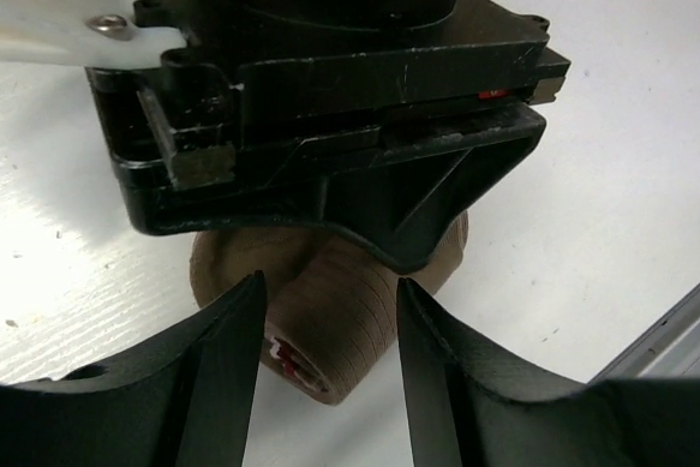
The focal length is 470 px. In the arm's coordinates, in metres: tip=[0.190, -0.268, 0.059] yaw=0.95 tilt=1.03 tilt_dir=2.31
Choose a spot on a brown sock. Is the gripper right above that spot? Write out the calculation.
Brown sock: pixel (330, 325)
Going straight down, the gripper lands at: (316, 285)
Gap right in the image ≈ 0.003 m
Gap up in the image ≈ -0.013 m
Image right, in the arm's axes = (cos(yaw), sin(yaw)) = (cos(0.95), sin(0.95)) = (0.582, 0.813)
Image up, in the arm's axes = (-sin(yaw), cos(yaw)) = (-0.813, 0.582)
Move = gap right * image right + gap up * image up = 0.003 * (0.582, 0.813) + (-0.013) * (-0.813, 0.582) = (0.012, -0.005) m
Target = tip + move = (0.190, -0.268) + (0.012, -0.005) = (0.202, -0.273) m
Distance to move = sqrt(0.012^2 + (-0.005)^2) = 0.013 m
Lined up (within 0.02 m)? 0.013 < 0.02, so yes
